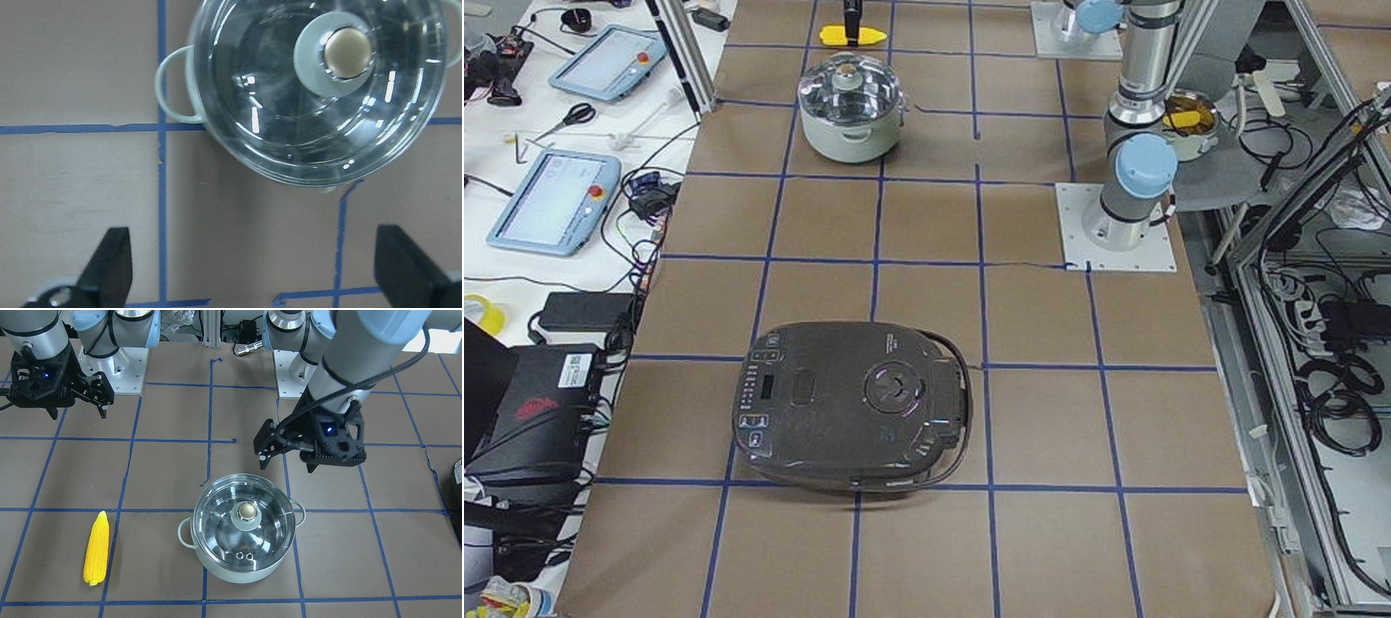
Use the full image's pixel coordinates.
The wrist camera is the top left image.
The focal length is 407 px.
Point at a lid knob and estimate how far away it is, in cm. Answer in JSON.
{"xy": [348, 53], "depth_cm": 30.8}
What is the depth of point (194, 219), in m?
0.52
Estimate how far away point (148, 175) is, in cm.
50.7
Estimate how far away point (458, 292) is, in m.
0.10
